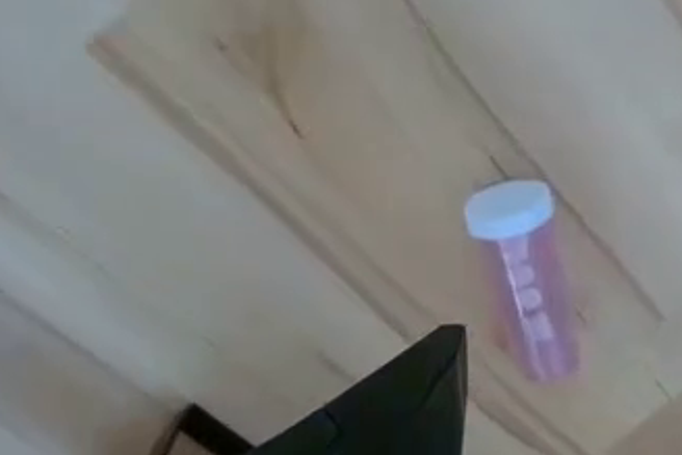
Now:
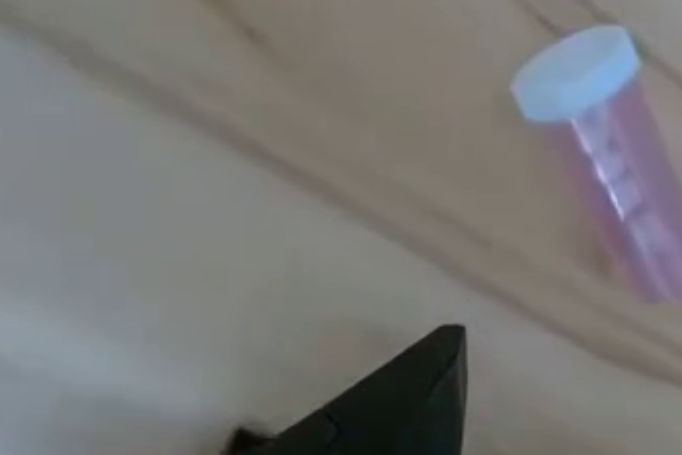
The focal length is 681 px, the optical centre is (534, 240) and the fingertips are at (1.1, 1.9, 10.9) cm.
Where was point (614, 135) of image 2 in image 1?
[528, 257]
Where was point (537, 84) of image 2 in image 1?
[481, 210]
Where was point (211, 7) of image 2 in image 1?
[275, 106]
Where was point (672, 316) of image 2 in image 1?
[545, 395]
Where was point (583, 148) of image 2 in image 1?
[503, 261]
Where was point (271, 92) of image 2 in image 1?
[297, 170]
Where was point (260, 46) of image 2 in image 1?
[300, 139]
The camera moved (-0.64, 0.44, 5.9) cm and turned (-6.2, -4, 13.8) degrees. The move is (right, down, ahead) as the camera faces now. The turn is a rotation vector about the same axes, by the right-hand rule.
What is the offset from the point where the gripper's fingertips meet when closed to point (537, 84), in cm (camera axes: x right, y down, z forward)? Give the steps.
Match in image 1: (481, 210)
Lens distortion: small
With the camera's turn undone = (481, 210) rotated by (6.2, 4, -13.8) degrees = (513, 144)
Disparity in y = 144 − 84 = 60 px
Pixels from centre = 144 − 240 = -96 px
Depth = (focal length × move down − pixels from centre × move ahead) / disparity = (681 × 0.44 − (-96) × 5.9) / 60 = (299.64 − (-566.4)) / 60 = 866.04 / 60 = 14.4 cm
Right of the camera = (x − centre x) × depth / focal length = (537 − 534) × 14.4 / 681 = 0.1 cm
Down from the camera = (y − centre y) × depth / focal length = (84 − 240) × 14.4 / 681 = -3.3 cm
From the fingertips = (right, down, depth) − fingertips = (0.1, -3.3, 14.4) − (1.1, 1.9, 10.9) = (-1.0, -5.2, 3.5) cm
Would the fingertips close on that exact spot? no
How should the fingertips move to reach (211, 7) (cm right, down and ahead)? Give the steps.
Match in image 1: (275, 106)
Lens distortion: small
With the camera's turn undone = (275, 106) rotated by (6.2, 4, -13.8) degrees = (290, 93)
Disparity in y = 93 − 7 = 86 px
Pixels from centre = 93 − 240 = -147 px
Depth = (focal length × move down − pixels from centre × move ahead) / disparity = (681 × 0.44 − (-147) × 5.9) / 86 = (299.64 − (-867.3)) / 86 = 1166.94 / 86 = 13.6 cm
Right of the camera = (x − centre x) × depth / focal length = (211 − 534) × 13.6 / 681 = -6.5 cm
Down from the camera = (y − centre y) × depth / focal length = (7 − 240) × 13.6 / 681 = -4.7 cm
From the fingertips = (right, down, depth) − fingertips = (-6.5, -4.7, 13.6) − (1.1, 1.9, 10.9) = (-7.6, -6.6, 2.7) cm
Would the fingertips close on that exact spot? no
